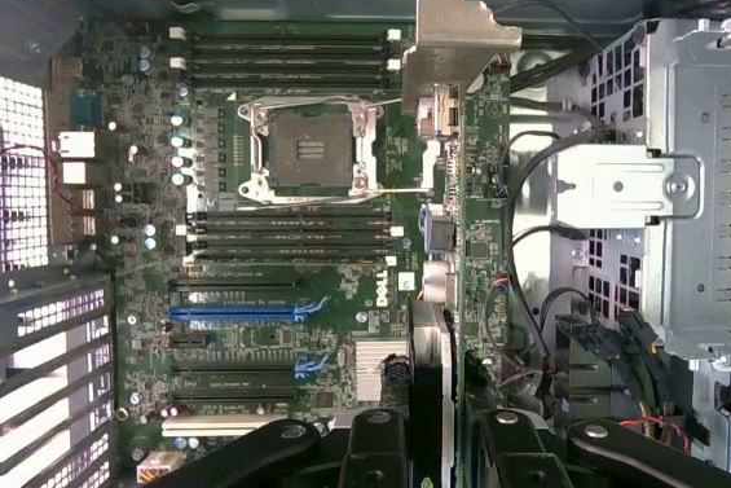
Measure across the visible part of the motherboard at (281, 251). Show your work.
True size ≈ 28.9 cm
Opposite edges: (97, 251), (502, 251)
Size in pixels = 502 − 97 = 405 px
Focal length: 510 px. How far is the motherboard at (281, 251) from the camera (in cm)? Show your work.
Depth = focal length × true size ÷ size in pixels = 510 × 28.9 ÷ 405 = 36.4 cm
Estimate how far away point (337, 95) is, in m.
0.361
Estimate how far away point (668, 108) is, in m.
0.294
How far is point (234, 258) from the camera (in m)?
0.362
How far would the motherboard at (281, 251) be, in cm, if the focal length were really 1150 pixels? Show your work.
Depth = focal length × true size ÷ size in pixels = 1150 × 28.9 ÷ 405 = 82.1 cm
